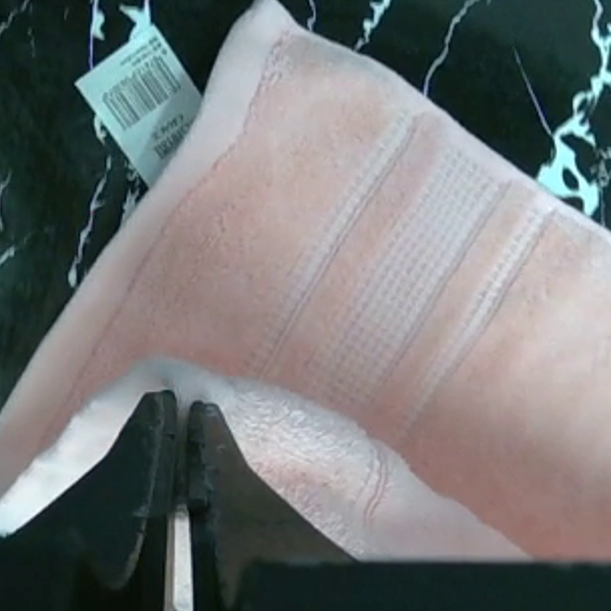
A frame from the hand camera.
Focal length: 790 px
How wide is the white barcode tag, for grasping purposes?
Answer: Something like 3.0 cm.
